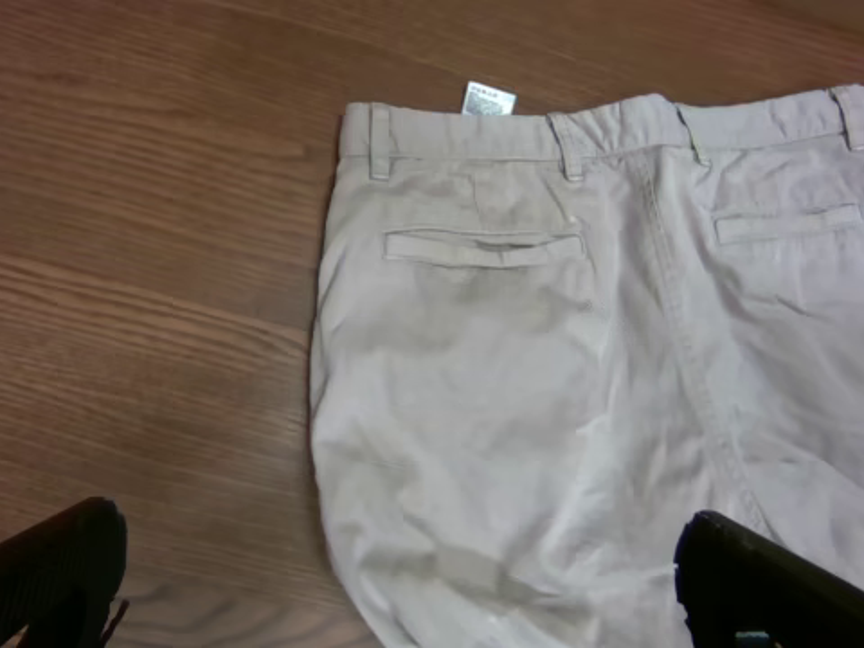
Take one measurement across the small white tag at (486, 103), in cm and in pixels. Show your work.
Physical size: about 3.8 cm
Edges: (464, 96), (512, 111)
Size in the image = sqrt((512 - 464)^2 + (111 - 96)^2) = 50 px
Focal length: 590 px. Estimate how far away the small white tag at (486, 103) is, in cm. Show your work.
Distance = focal length * physical size / size in the image = 590 * 3.8 / 50 = 44.8 cm
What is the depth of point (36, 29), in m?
0.376
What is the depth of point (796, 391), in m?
0.439
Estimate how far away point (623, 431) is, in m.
0.406
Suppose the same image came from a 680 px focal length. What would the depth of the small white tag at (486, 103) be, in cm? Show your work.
Distance = focal length * physical size / size in the image = 680 * 3.8 / 50 = 51.7 cm
